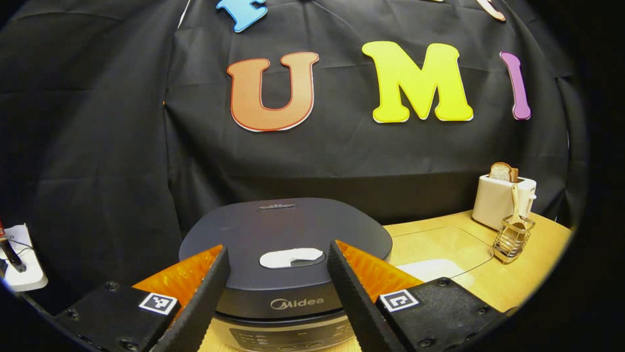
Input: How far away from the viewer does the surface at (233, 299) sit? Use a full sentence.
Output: From the lens, the surface at (233, 299) is about 0.119 m away.
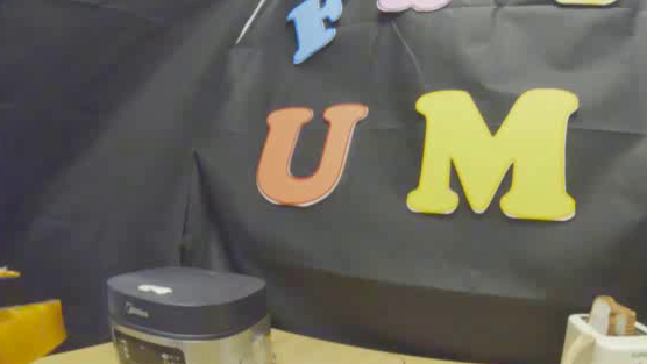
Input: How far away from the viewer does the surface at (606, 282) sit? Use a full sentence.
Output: From the lens, the surface at (606, 282) is about 0.530 m away.
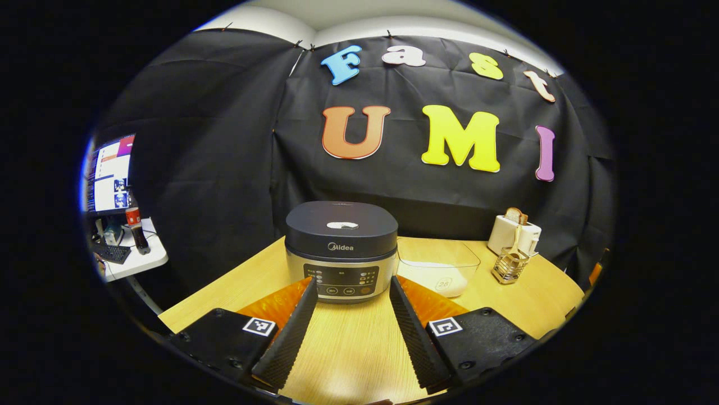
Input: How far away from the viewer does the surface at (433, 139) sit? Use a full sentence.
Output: From the lens, the surface at (433, 139) is about 0.607 m away.
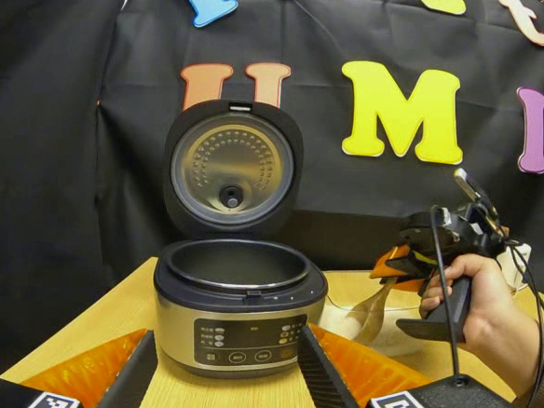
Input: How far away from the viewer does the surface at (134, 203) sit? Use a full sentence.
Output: From the lens, the surface at (134, 203) is about 0.786 m away.
